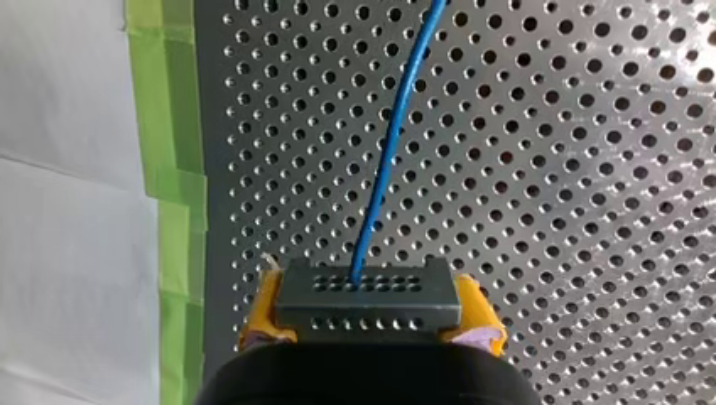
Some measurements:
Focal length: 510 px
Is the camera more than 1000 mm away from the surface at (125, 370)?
no
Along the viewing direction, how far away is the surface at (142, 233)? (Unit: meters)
0.415 m.
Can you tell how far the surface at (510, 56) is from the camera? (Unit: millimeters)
About 308 mm.
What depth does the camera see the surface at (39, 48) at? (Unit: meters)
Approximately 0.375 m.
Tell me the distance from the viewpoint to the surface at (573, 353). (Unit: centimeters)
Close to 36.8 cm.
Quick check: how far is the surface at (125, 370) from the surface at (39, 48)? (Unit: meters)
That's roughly 0.288 m.
